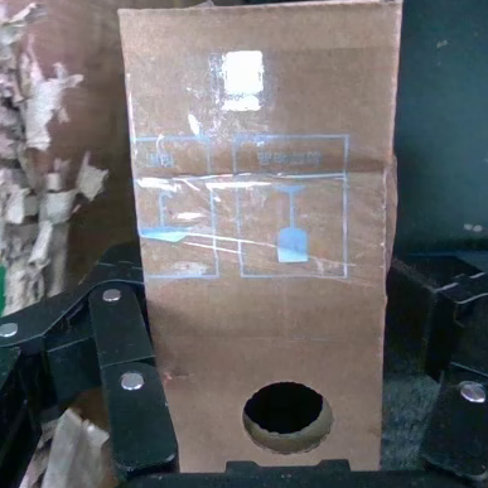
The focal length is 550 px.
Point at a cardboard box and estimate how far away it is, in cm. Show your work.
Position in the image: (261, 82)
Endpoints: (141, 236), (392, 233)
Size in the image = sqrt((392 - 141)**2 + (236 - 233)**2) = 251 px
Actual size ~ 5.6 cm
Depth = focal length * actual size / size in the image = 550 * 5.6 / 251 = 12.3 cm
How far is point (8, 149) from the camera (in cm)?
14.5
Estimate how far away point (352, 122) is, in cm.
11.4
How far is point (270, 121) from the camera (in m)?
0.116
